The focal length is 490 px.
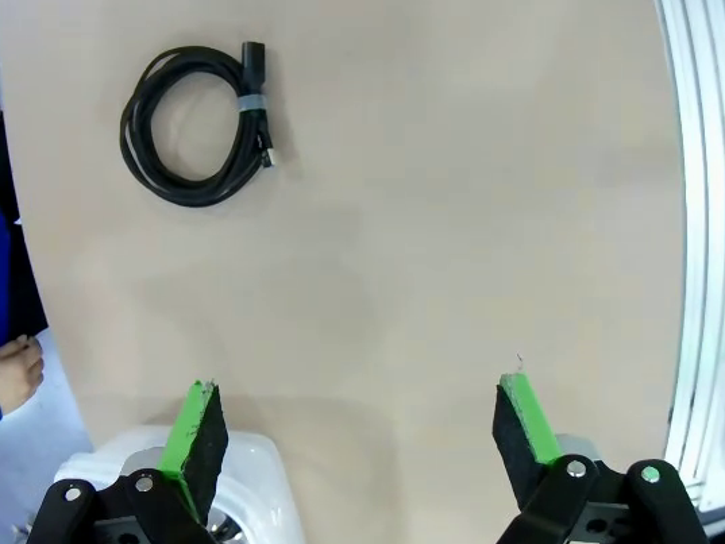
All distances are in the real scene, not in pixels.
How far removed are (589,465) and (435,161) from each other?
27.5 cm

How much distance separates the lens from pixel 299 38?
331 mm

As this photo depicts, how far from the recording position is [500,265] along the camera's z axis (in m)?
0.354

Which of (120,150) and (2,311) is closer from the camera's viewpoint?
(120,150)

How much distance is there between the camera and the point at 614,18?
0.943ft

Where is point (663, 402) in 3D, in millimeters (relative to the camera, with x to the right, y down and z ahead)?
(263, 116, 362)

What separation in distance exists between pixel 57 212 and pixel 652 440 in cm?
60.0

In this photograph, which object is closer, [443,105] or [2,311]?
[443,105]

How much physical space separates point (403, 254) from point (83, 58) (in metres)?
0.334

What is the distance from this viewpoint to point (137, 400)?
0.451 m

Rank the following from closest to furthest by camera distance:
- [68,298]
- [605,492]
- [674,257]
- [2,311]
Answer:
[605,492], [674,257], [68,298], [2,311]

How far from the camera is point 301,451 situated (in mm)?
431

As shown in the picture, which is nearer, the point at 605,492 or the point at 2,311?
the point at 605,492

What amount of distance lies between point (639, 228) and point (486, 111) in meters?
0.146

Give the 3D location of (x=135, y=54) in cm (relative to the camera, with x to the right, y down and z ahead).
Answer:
(-19.1, -18.2, 35.3)

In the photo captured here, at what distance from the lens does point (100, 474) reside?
0.338 meters

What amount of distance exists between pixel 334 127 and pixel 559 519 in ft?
1.024

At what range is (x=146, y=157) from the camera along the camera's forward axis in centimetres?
35.9

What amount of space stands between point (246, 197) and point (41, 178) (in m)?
0.229

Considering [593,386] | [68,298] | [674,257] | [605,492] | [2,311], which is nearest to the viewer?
[605,492]

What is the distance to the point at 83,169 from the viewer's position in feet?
1.281

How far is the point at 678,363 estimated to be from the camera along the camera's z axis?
49.4cm

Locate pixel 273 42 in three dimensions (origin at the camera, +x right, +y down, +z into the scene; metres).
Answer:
(-0.067, -0.172, 0.335)
